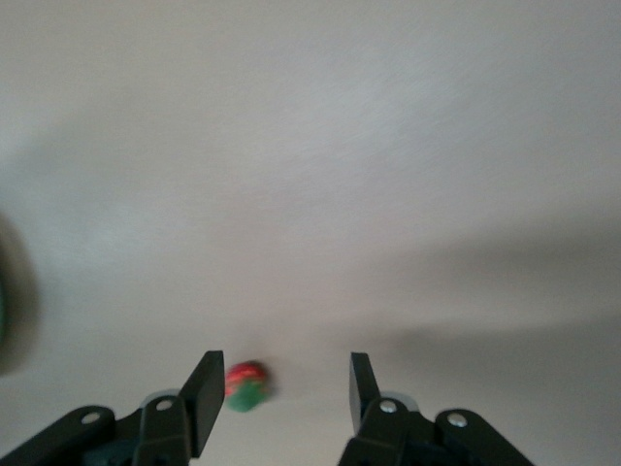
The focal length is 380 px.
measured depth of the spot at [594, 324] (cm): 19
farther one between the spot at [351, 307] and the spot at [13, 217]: spot at [13, 217]
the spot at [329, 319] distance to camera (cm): 24
